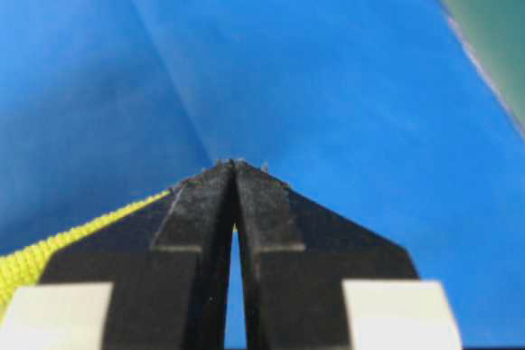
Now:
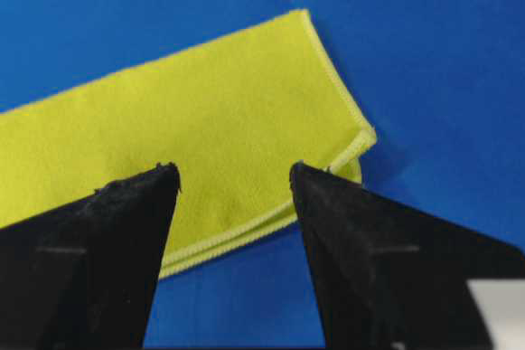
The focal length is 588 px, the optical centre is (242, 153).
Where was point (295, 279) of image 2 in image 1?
out of view
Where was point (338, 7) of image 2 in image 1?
[197, 40]
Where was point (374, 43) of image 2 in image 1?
[237, 91]
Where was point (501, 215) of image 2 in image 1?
hidden
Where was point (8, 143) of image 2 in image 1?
out of view
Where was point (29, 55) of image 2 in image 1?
out of view
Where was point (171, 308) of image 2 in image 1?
out of view
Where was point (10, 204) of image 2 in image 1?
out of view
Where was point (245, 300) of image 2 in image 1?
out of view
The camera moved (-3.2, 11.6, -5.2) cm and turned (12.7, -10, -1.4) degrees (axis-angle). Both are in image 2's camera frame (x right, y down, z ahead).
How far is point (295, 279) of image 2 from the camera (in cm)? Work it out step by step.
Match in image 1: out of view, so can't triangulate
Depth ~ 32.2 cm
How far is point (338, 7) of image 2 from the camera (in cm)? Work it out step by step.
Match in image 1: (197, 40)
Lens distortion: small
With the camera's turn undone = (197, 40) rotated by (-12.7, 10, 1.4) degrees = (301, 172)
Shift in y = 172 - 7 = 165 px
Pixels from centre = 172 - 153 = 19 px
Depth = (focal length * move down - pixels from centre * move ahead) / shift = (588 * 11.6 - 19 * (-5.2)) / 165 = (6820.8 - (-98.8)) / 165 = 6919.6 / 165 = 41.9 cm
